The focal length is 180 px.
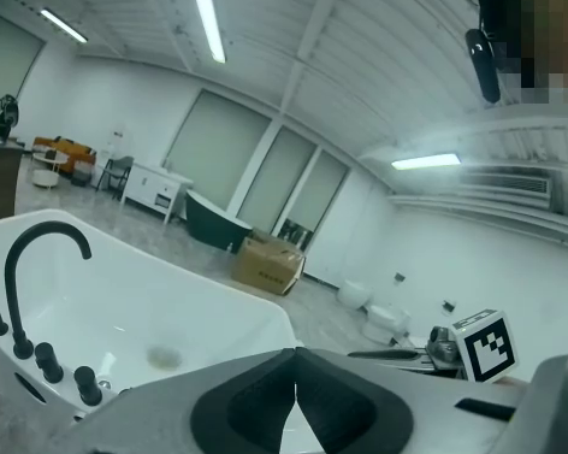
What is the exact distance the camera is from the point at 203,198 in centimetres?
364.5

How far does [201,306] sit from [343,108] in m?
3.306

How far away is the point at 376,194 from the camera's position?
4030 mm

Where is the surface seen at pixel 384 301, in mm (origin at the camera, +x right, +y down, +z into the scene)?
(2043, 1454, 3173)

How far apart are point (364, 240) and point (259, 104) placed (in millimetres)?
3769

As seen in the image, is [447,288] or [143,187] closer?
[447,288]

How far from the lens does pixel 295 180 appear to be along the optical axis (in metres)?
3.886

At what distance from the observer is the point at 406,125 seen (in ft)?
7.176

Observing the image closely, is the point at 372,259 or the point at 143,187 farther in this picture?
the point at 372,259

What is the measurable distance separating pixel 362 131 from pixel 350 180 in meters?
1.155

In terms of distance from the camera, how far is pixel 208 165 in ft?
11.774

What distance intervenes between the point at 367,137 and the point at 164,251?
372.6 centimetres

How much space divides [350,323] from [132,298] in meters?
2.942

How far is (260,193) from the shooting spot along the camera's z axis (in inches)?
150.65

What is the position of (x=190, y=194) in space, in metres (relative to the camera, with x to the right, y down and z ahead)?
(-1.561, -0.582, 2.917)

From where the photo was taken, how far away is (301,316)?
2141 mm

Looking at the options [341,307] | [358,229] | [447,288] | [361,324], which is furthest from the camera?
[358,229]

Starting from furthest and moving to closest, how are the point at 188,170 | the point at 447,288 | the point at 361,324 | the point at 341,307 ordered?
the point at 188,170
the point at 341,307
the point at 361,324
the point at 447,288

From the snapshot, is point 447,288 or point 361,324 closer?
point 447,288

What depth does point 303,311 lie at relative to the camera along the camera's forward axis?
232.1 centimetres

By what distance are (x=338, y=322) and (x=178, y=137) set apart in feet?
15.045

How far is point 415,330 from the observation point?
7.490 ft

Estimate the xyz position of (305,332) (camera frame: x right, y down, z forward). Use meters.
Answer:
(0.235, 1.175, 1.798)
